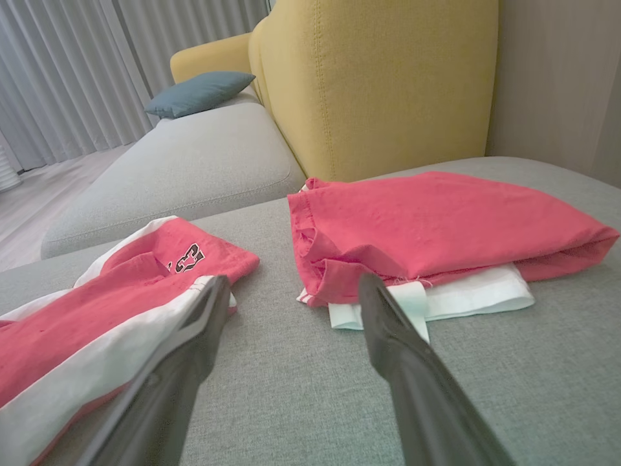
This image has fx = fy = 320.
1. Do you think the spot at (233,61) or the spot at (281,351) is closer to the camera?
The spot at (281,351) is in front.
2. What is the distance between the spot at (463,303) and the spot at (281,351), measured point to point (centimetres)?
Close to 12.1 cm.
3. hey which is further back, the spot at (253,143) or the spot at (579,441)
The farther one is the spot at (253,143).
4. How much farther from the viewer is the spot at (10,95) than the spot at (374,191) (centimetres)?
Around 271.4 cm deeper.
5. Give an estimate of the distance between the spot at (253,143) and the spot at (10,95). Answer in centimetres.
Estimated: 377.8 cm.
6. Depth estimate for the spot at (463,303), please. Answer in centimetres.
Maybe 20.8 cm.
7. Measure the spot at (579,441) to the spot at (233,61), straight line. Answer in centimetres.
286.7 cm
